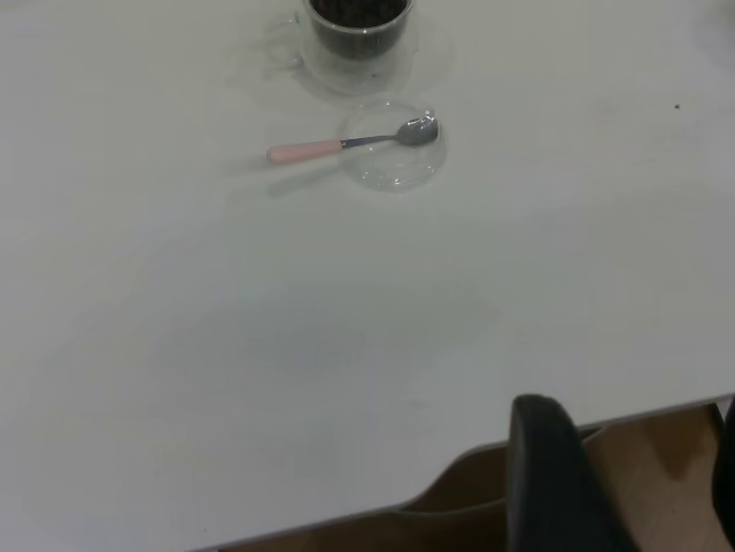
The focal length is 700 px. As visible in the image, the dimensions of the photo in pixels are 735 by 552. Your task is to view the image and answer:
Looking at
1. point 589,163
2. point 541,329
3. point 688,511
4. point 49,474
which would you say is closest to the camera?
point 49,474

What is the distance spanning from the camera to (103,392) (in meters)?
0.474

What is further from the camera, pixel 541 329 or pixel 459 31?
pixel 459 31

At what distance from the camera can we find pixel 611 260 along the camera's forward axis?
0.523 metres

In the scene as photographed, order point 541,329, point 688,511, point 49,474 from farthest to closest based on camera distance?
point 688,511
point 541,329
point 49,474

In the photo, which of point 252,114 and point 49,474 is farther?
point 252,114

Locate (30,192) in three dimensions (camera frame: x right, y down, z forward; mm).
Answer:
(-261, -69, 537)

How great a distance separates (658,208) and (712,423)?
0.872 m

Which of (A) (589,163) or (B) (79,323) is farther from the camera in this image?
(A) (589,163)

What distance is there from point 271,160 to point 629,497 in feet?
3.128

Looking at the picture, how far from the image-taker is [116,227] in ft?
1.726

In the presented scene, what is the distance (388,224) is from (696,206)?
0.776 ft

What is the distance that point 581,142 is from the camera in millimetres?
567

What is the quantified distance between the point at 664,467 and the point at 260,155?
3.245ft

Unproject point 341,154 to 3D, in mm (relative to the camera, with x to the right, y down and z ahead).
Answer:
(-27, -103, 557)

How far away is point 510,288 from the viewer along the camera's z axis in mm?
512

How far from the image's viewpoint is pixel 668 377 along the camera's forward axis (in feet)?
1.594

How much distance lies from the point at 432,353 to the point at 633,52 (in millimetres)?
327

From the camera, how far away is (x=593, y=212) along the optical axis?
54.0 cm

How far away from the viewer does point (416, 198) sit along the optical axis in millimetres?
542

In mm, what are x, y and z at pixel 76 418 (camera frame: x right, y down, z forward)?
(-196, 88, 466)

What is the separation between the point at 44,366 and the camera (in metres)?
0.480

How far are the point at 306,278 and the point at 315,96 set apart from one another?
0.166 metres
